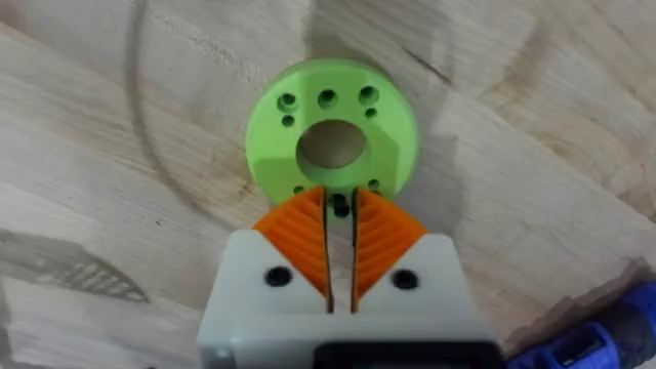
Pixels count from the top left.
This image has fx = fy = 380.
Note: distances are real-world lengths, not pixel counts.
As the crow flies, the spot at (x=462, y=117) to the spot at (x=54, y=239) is 258 mm.
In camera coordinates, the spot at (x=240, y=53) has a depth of 183 mm.
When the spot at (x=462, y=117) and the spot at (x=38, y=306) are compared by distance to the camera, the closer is the spot at (x=462, y=117).
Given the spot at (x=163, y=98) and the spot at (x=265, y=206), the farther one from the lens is the spot at (x=265, y=206).
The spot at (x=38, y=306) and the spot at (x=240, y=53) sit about 240 mm from each other.
